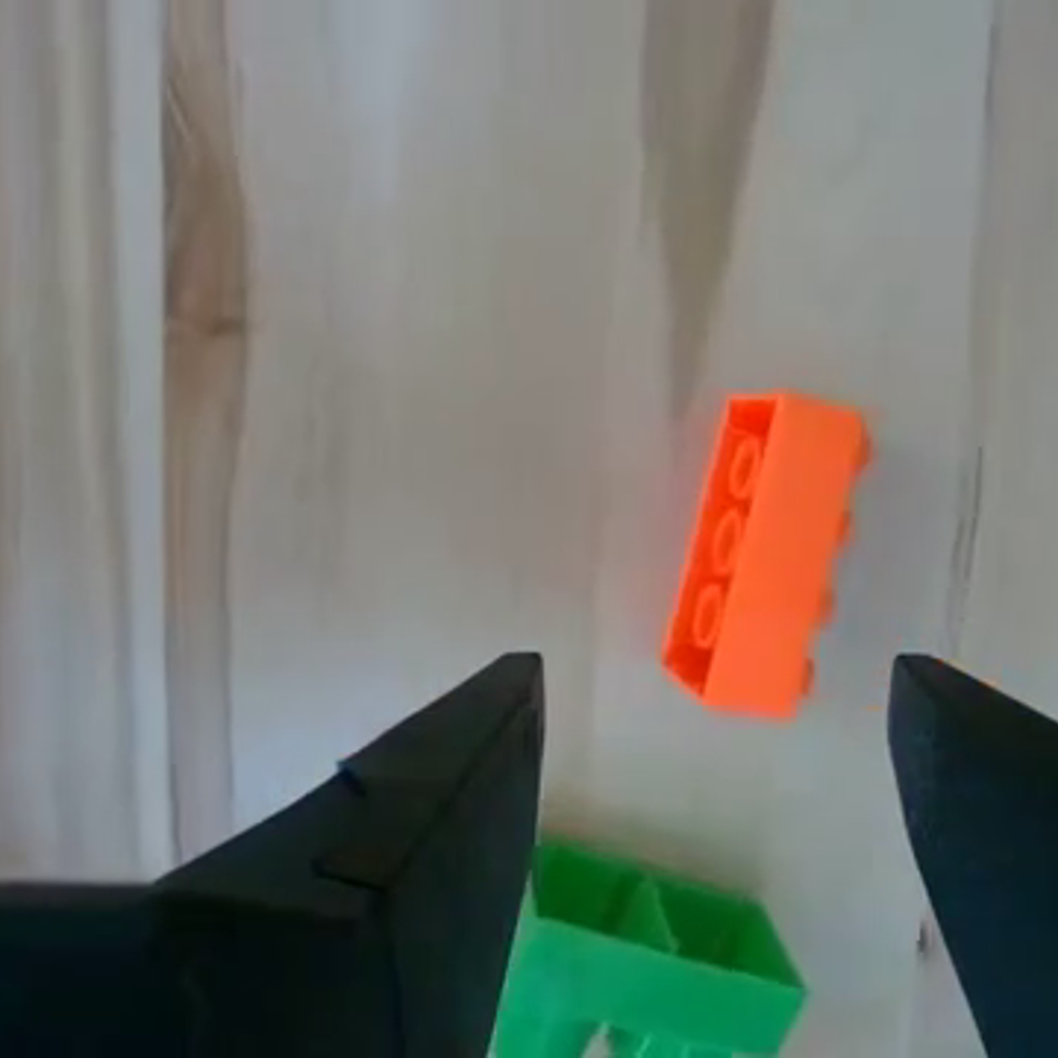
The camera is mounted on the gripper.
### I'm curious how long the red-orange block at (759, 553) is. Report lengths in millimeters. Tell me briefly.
At full length, the red-orange block at (759, 553) measures close to 62 mm.

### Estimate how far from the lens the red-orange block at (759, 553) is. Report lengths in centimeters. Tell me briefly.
The camera sees the red-orange block at (759, 553) at a depth of 18.3 cm.

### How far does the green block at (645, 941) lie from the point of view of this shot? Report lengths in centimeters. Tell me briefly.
The camera is separated from the green block at (645, 941) by 20.0 cm.

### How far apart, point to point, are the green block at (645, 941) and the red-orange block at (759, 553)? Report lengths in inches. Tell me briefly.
Between the green block at (645, 941) and the red-orange block at (759, 553), the distance is 3.4 in.

